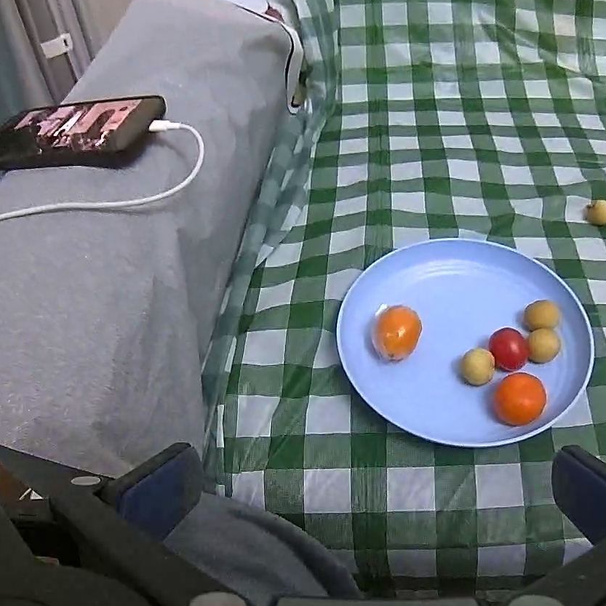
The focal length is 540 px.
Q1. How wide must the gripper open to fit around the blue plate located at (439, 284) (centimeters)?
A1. Probably around 19.5 centimeters.

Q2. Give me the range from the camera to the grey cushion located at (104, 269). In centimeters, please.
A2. Depth: 29.4 centimeters.

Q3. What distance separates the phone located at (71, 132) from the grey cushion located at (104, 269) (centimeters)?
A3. I get 13.2 centimeters.

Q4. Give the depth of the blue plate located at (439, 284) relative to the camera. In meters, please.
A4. Maybe 0.449 meters.

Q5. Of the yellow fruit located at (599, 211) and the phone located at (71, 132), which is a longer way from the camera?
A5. The yellow fruit is deeper.

